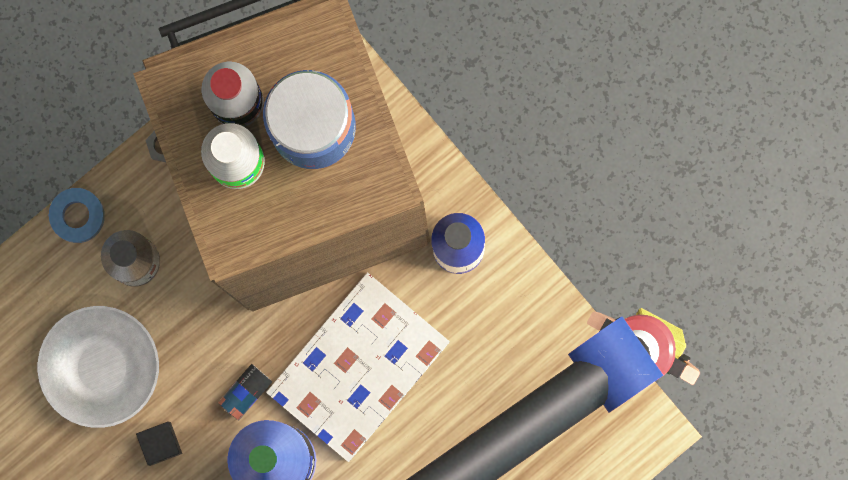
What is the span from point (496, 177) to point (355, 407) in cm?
80.6

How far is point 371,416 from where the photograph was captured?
3837 millimetres

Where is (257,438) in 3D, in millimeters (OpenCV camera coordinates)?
(-183, 219, 3584)

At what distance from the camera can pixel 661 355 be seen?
11.384ft

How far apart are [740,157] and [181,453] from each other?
3.593ft

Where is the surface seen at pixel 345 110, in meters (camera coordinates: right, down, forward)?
(-0.077, -0.126, 3.175)

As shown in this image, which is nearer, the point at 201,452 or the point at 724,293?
the point at 201,452

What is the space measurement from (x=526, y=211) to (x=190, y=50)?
1.303 meters

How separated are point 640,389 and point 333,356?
0.637 metres

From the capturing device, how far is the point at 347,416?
3.838 metres

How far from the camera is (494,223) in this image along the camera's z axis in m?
3.868

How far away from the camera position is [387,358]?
3842 mm

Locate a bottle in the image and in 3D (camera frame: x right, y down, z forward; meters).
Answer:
(130, 258), at (-0.337, 0.021, 3.734)

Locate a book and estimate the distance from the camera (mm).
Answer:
(358, 367), 3842 mm

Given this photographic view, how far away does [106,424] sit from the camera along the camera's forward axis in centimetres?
381.4

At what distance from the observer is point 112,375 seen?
385.7 centimetres

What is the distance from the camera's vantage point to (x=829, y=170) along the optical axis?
4564 mm

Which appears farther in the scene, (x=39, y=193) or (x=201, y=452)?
(x=39, y=193)

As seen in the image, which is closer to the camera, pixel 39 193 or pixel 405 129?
pixel 405 129
